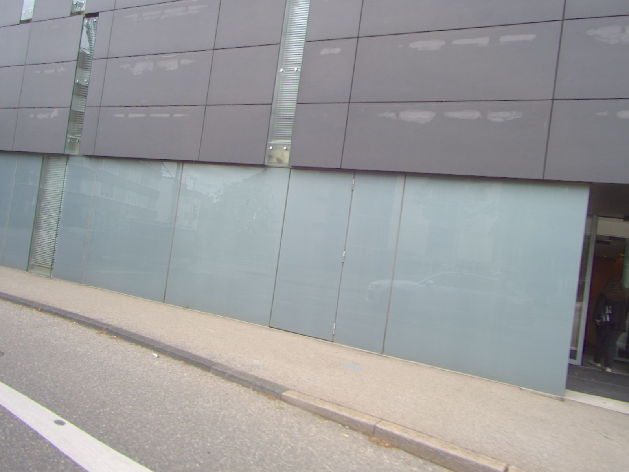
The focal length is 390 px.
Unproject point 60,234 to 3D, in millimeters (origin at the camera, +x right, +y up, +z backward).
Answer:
(-5916, 34, -9392)

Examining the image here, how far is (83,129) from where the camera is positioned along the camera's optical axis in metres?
9.16

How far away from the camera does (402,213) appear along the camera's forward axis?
604 centimetres

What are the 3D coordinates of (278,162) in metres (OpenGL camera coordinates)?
(-0.63, 1.28, -7.06)

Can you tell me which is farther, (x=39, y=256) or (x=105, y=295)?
(x=39, y=256)

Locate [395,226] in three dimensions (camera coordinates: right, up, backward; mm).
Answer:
(1290, 142, -6082)

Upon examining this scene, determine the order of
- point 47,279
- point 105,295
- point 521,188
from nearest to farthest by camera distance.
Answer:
1. point 521,188
2. point 105,295
3. point 47,279

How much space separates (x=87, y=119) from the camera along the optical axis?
912 cm

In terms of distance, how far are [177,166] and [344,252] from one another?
13.3ft

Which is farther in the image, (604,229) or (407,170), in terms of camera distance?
(604,229)

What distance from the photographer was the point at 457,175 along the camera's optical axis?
5601 millimetres

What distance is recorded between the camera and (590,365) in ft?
23.6

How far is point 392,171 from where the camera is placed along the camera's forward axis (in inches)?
237

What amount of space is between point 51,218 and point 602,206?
1204cm

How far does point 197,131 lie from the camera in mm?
7774

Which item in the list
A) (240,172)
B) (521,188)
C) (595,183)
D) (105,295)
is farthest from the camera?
(105,295)

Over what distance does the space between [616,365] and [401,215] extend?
5.29 metres

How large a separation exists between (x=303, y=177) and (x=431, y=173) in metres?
2.22

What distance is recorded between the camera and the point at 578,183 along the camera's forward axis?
5.03 metres

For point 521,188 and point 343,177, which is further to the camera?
point 343,177

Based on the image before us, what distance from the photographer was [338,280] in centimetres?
639

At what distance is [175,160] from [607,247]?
34.7 ft

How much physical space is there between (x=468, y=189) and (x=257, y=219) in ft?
12.1
